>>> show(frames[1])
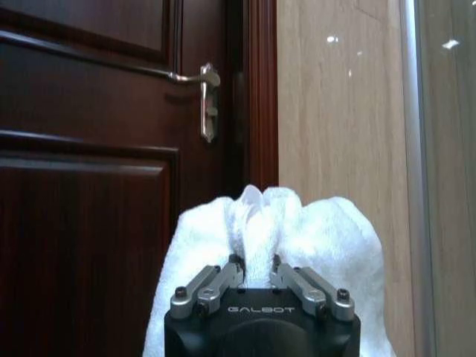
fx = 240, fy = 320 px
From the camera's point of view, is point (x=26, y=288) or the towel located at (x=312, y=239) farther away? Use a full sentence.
Of the two, the towel located at (x=312, y=239) and point (x=26, y=288), the farther is point (x=26, y=288).
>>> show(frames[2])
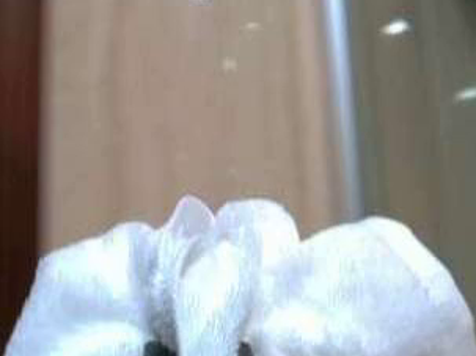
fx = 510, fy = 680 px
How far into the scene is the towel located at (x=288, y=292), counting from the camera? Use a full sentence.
The towel located at (x=288, y=292) has a depth from the camera of 24.4 centimetres.
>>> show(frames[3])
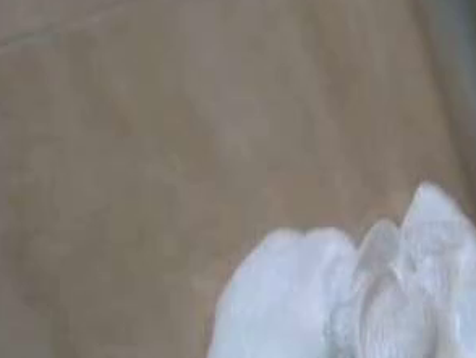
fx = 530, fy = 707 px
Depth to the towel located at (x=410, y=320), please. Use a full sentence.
The towel located at (x=410, y=320) is at a depth of 20.0 centimetres.
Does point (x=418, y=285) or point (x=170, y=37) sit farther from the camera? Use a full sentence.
Comparing point (x=418, y=285) with point (x=170, y=37), the object at greater depth is point (x=170, y=37).
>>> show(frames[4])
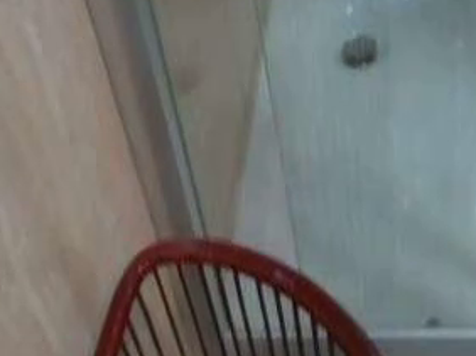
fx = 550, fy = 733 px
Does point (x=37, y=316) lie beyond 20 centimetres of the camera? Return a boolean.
true
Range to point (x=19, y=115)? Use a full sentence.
The z-distance from the camera to point (x=19, y=115) is 34.8 centimetres.
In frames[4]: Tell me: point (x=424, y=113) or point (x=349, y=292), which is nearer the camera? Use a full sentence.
Between point (x=424, y=113) and point (x=349, y=292), the one closer to the camera is point (x=424, y=113).
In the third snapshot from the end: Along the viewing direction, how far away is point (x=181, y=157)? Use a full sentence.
Relative to the camera, point (x=181, y=157) sits at a depth of 58.7 centimetres.
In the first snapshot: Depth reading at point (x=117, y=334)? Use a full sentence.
The distance between the camera and point (x=117, y=334) comes out to 49.7 centimetres.
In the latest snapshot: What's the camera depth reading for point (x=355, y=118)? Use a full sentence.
Point (x=355, y=118) appears at a camera distance of 49.3 centimetres.
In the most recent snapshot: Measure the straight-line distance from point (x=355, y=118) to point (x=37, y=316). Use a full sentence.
From point (x=355, y=118) to point (x=37, y=316) it is 29.2 centimetres.
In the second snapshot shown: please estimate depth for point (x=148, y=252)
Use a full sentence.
Along the camera's viewing axis, point (x=148, y=252) is 23.9 centimetres out.
